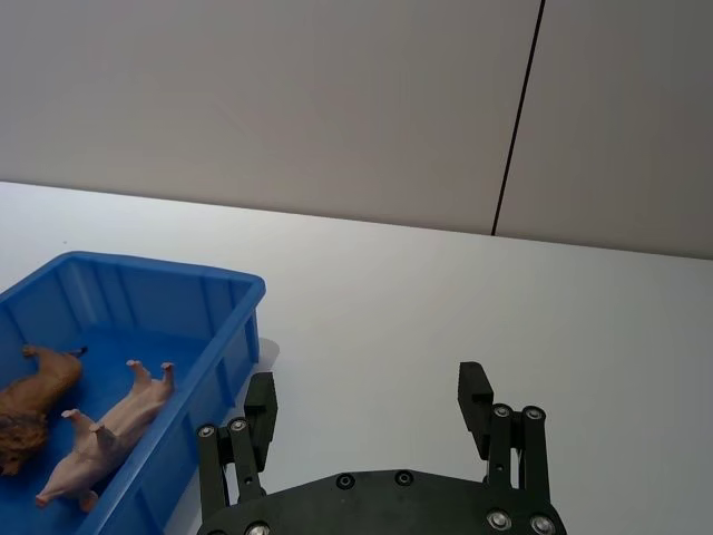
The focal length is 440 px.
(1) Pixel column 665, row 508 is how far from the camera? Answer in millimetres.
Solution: 271 mm
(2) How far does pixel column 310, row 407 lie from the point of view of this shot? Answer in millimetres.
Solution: 331 mm
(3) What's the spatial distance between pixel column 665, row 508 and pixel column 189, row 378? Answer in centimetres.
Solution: 30.2 cm
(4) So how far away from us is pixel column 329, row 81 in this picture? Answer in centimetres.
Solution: 51.3 cm
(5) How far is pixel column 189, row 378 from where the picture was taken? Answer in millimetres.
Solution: 253 mm
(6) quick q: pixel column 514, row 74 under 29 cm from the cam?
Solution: No
